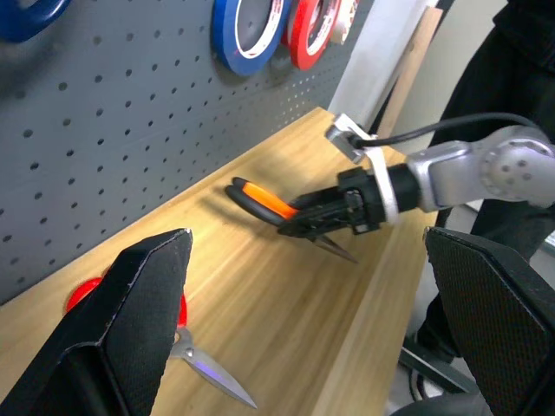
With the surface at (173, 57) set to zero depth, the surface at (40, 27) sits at -11.3 cm.
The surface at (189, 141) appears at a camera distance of 35.5 cm.
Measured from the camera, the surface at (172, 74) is 27.7 cm away.
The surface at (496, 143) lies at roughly 28.9 cm from the camera.
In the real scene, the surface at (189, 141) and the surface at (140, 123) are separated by 8.0 cm, point to point.
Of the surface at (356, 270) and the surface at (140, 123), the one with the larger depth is the surface at (356, 270).
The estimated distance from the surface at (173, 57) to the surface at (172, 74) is 1.4 cm.
